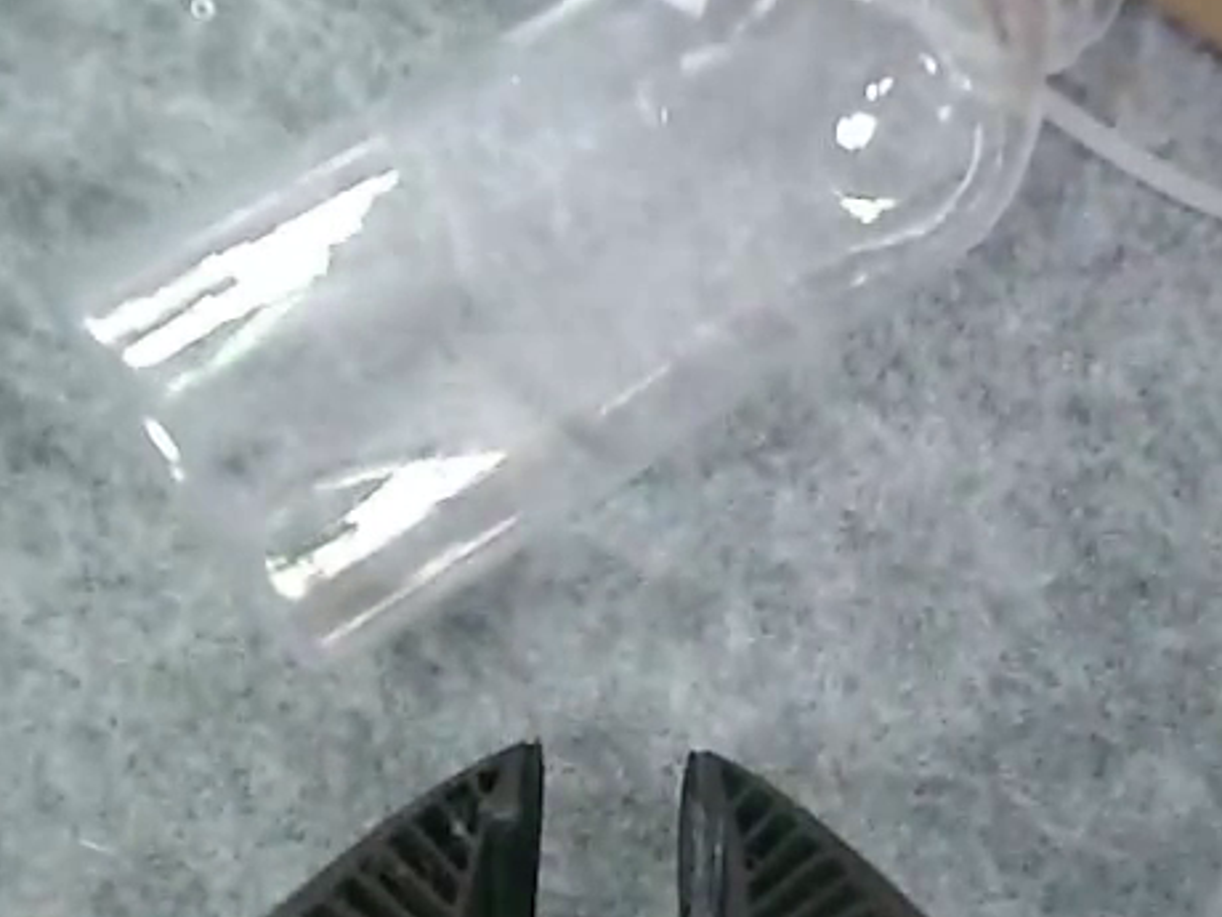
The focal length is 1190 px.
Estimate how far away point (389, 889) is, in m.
0.108
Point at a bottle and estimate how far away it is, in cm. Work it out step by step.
Location: (450, 328)
Edges: (526, 24), (738, 386)
Span in the image = √((738 − 526)² + (386 − 24)²) = 420 px
True span ≈ 5.4 cm
Depth = focal length × true span ÷ span in the image = 1190 × 5.4 ÷ 420 = 15.3 cm
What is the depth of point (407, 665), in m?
0.141
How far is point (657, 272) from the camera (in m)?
0.149
